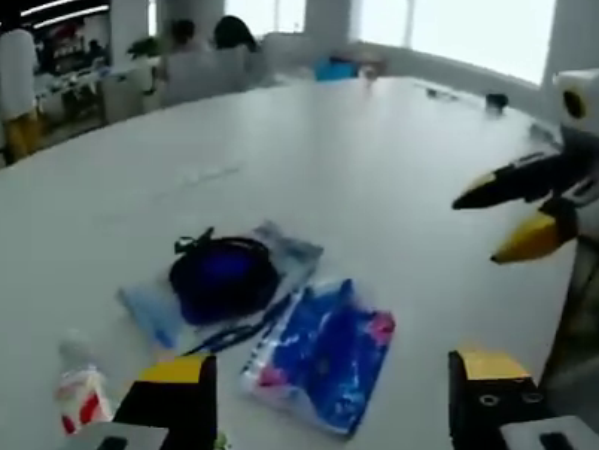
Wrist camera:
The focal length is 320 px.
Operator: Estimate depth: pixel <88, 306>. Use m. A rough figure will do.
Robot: 0.30m
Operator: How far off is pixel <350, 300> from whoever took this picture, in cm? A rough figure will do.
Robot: 30cm
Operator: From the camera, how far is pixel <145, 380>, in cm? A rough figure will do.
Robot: 8cm
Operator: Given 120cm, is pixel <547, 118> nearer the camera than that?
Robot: no
